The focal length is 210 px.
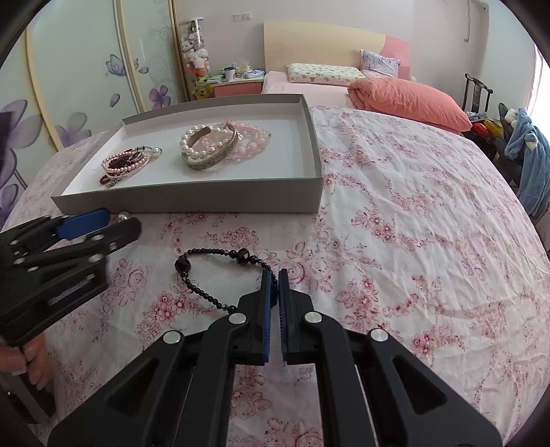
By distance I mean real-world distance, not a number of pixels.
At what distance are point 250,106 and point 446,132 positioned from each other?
0.387 metres

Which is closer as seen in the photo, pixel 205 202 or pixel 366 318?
pixel 366 318

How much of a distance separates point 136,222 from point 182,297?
0.074 meters

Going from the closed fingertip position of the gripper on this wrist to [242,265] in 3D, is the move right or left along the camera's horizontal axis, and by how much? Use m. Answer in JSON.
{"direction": "left", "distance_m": 0.023}

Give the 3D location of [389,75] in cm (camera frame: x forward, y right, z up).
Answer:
(143.7, 110.4, 141.9)

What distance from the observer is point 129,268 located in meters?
0.135

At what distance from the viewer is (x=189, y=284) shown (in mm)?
126

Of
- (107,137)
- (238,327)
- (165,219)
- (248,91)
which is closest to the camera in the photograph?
(238,327)

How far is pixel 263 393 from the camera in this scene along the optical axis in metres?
0.085

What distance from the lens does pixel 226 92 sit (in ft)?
5.321

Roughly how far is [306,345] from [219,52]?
92.94 inches

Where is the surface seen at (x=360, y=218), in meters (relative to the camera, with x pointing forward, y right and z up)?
(0.159, 0.068, 0.004)

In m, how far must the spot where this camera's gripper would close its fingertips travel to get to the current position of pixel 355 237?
0.066

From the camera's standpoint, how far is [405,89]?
797 millimetres

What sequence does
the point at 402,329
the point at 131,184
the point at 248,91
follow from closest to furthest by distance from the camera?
1. the point at 402,329
2. the point at 131,184
3. the point at 248,91

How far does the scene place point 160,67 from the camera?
1.294m

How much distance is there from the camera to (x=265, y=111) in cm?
28.1

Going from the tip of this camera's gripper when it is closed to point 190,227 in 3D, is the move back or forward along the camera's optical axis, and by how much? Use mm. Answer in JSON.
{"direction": "forward", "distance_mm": 29}

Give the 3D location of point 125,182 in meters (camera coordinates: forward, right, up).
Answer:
(0.204, -0.178, 0.049)

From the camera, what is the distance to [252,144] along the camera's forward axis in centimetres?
20.9

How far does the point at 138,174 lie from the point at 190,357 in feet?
0.746

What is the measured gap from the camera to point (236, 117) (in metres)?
0.282

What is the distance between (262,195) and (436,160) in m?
0.251

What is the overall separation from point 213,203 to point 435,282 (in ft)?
0.583

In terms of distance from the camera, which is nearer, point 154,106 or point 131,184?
point 131,184

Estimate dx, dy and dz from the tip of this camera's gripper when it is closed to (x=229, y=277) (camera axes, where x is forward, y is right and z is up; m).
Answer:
(0.002, -0.030, 0.001)

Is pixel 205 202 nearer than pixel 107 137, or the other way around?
pixel 205 202
